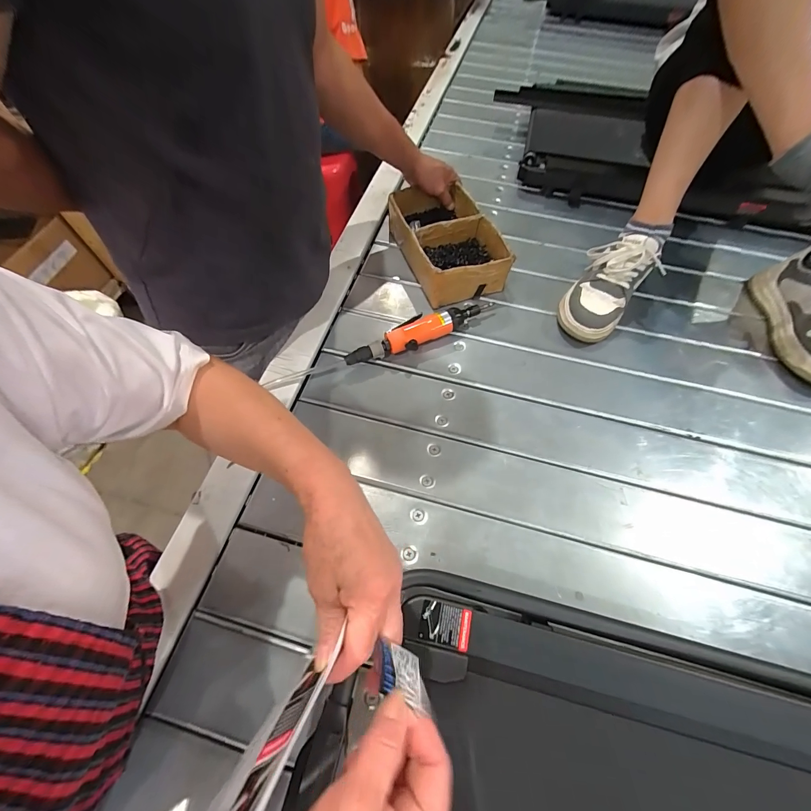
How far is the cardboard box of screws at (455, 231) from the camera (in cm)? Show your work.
Edge pixels: (410, 186), (472, 298)
Real span parallel to the image plane ≈ 25.1 cm
Span in the image = √((472 - 410)² + (298 - 186)²) = 128 px
Focal length ≈ 350 px
Depth = focal length × real span / span in the image = 350 × 25.1 / 128 = 68.6 cm
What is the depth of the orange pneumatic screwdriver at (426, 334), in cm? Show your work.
Edge pixels: (346, 365), (484, 302)
Real span parallel to the image plane ≈ 26.0 cm
Span in the image = √((484 - 346)² + (365 - 302)²) = 152 px
Depth = focal length × real span / span in the image = 350 × 26.0 / 152 = 59.9 cm
